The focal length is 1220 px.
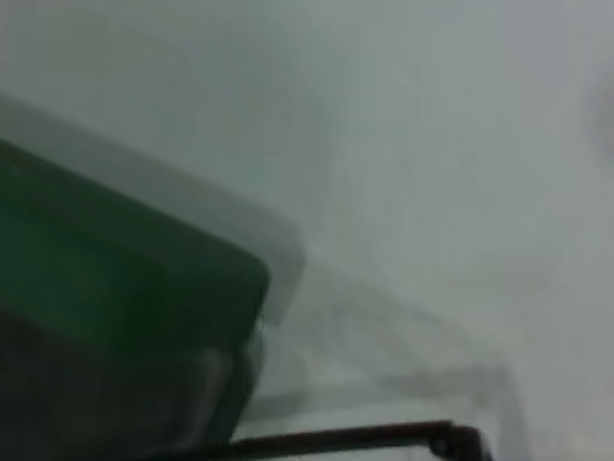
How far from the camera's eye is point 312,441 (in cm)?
25.9

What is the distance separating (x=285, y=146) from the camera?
0.918 feet

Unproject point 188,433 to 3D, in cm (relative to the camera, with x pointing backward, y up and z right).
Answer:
(-25.9, -4.3, -2.5)

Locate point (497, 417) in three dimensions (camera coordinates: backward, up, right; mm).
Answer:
(-253, -38, 39)

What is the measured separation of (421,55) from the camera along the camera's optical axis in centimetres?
27.9

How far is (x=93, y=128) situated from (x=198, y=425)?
0.078m

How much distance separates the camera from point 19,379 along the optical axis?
0.883 ft

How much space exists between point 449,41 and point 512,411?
84mm

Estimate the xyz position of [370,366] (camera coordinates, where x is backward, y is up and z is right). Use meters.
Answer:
(-0.261, -0.029, 0.013)

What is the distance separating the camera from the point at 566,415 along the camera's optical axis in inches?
9.84

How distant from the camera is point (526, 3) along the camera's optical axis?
27.7 centimetres

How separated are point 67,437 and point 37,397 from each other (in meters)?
0.012

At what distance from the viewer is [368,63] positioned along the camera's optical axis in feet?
0.922

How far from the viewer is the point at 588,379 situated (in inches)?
9.89

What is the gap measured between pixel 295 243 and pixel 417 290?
29 mm

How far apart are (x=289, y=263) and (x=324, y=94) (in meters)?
0.041

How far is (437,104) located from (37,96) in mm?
97

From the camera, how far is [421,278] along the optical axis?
26.5 cm
